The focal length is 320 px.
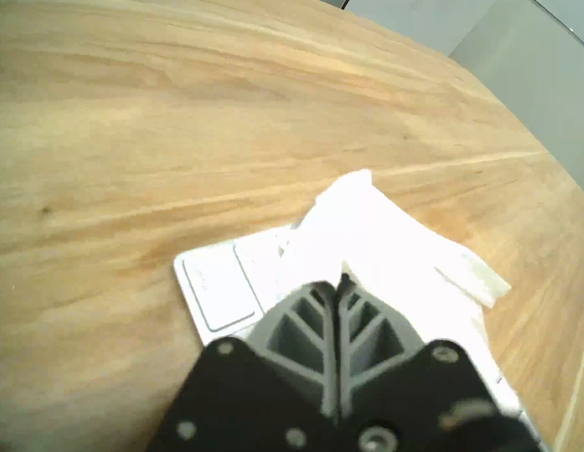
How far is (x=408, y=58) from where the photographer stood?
43.5 centimetres

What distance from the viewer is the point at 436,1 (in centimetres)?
165.9

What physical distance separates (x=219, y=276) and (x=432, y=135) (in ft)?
0.868

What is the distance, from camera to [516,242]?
0.800 ft

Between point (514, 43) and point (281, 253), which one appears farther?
point (514, 43)

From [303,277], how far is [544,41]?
108.87 inches

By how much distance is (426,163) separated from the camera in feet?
0.803

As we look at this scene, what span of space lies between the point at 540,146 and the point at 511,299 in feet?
1.993

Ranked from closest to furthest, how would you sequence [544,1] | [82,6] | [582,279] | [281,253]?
[281,253] → [82,6] → [582,279] → [544,1]

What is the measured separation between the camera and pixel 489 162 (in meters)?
0.334

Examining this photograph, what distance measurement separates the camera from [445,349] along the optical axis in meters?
0.071

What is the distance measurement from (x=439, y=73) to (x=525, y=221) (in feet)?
1.083

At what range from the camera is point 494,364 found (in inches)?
5.24

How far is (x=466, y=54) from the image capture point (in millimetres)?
2221

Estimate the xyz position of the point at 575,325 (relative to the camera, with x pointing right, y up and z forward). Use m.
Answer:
(0.234, -0.088, 0.214)

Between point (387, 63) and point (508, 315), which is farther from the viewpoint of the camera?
point (387, 63)

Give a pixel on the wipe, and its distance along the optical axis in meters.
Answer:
(376,239), 0.152 meters

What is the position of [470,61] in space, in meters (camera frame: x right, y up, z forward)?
(1.435, 1.335, 2.210)
